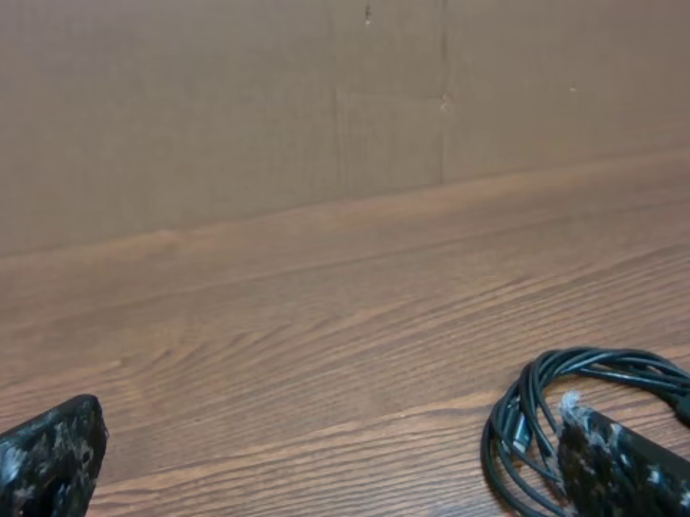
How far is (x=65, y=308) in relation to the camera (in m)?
0.456

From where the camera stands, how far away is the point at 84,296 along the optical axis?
472 mm

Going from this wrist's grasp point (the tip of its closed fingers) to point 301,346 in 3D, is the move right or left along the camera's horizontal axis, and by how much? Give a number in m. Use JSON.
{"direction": "left", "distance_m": 0.033}

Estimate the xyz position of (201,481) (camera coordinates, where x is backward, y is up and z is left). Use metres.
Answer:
(-0.278, -0.135, 0.086)

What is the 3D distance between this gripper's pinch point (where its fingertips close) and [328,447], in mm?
216

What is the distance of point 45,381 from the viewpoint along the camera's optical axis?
366mm

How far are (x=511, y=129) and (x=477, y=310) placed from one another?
36.2 centimetres

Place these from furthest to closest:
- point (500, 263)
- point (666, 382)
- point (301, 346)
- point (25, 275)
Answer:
point (25, 275), point (500, 263), point (301, 346), point (666, 382)

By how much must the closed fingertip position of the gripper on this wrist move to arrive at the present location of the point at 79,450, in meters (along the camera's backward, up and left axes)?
(0.009, -0.002, 0.047)

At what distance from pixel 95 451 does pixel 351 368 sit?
272 mm

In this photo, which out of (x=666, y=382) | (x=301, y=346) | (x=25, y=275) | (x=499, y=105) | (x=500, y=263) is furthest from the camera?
(x=499, y=105)

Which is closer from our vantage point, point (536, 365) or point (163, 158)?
point (536, 365)

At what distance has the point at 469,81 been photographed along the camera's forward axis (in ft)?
2.028

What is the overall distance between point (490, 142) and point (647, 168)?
8.97 inches

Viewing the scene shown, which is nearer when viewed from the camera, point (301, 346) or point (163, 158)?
point (301, 346)

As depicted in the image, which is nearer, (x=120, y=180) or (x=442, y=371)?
(x=442, y=371)

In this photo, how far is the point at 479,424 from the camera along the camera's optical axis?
0.302 m

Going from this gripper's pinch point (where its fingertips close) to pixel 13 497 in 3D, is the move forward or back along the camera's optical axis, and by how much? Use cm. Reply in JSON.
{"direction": "back", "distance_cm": 2.6}

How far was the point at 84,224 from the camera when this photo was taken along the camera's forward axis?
0.575 meters

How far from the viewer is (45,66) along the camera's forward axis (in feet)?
1.626

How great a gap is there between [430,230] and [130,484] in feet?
1.283

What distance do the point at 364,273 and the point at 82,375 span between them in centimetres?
26.4

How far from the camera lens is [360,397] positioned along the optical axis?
0.329 meters

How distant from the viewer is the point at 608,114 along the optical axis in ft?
2.262

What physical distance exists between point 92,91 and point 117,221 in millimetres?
157

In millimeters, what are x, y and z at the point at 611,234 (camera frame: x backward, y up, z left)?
(-505, 26, -287)

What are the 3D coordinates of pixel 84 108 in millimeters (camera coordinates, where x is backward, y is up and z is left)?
(-521, 170, 296)
